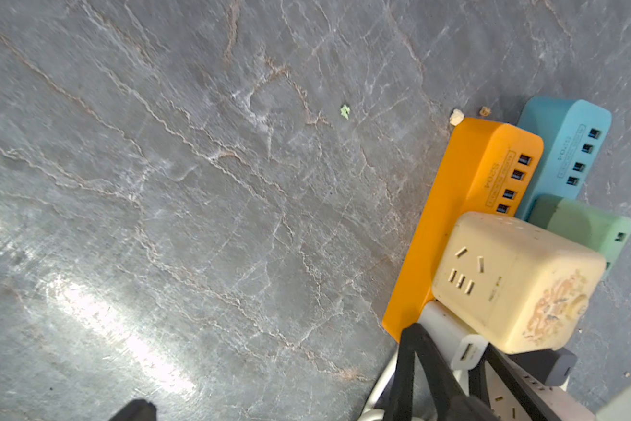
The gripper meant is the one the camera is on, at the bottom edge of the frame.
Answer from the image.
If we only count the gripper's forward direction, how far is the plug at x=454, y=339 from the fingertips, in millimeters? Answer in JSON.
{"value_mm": 87}
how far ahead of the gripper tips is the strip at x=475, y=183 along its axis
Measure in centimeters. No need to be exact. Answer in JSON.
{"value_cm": 13}
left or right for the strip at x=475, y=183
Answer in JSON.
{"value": "right"}
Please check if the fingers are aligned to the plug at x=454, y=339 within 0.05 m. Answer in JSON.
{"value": false}
